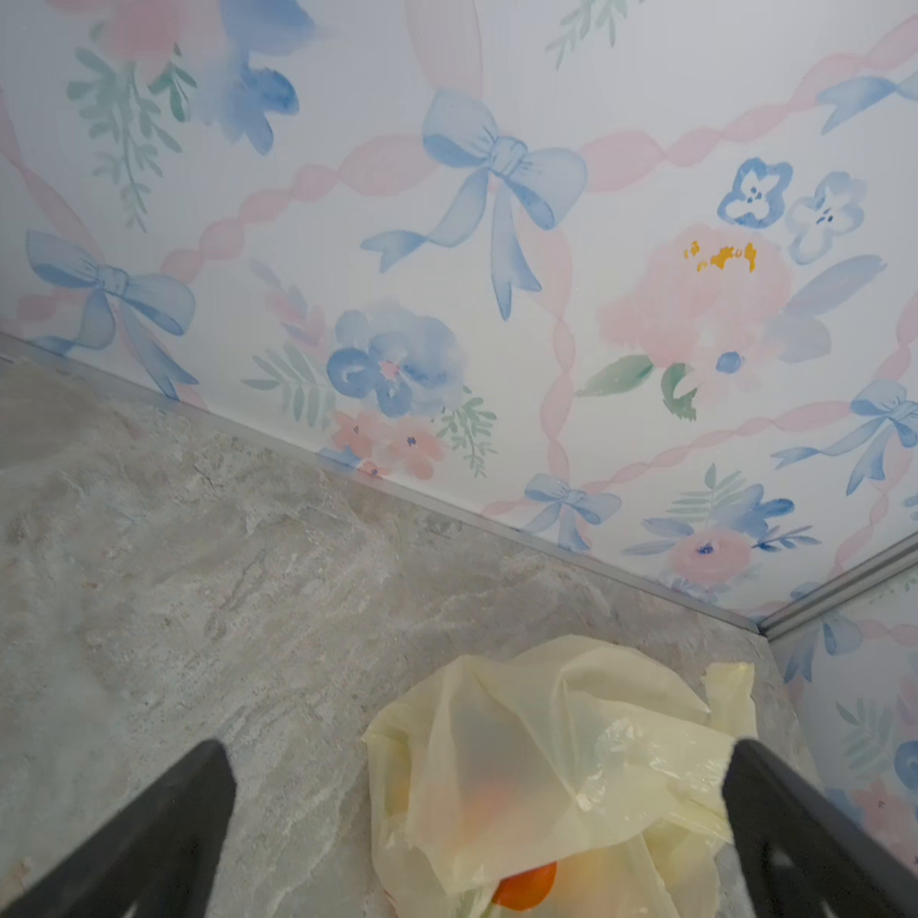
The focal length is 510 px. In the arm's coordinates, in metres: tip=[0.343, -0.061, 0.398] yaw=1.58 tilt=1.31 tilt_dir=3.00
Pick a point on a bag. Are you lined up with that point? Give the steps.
Bag: pixel (556, 779)
Spot straight below the gripper: below the picture
Error right in the picture ≈ 0.189 m
Error up in the picture ≈ 0.084 m
Picture right, in the arm's axes = (cos(yaw), sin(yaw)) = (cos(1.58), sin(1.58)) = (-0.009, 1.000)
Picture up, in the arm's axes = (-sin(yaw), cos(yaw)) = (-1.000, -0.009)
Move = error right · picture right + error up · picture up = 0.189 · (-0.009, 1.000) + 0.084 · (-1.000, -0.009) = (-0.086, 0.188) m
Target = tip + move = (0.343, -0.061) + (-0.086, 0.188) = (0.257, 0.127) m
Length of the move = √((-0.086)² + 0.188²) = 0.207 m
Lined up (within 0.02 m)? 0.207 ≥ 0.02, so no
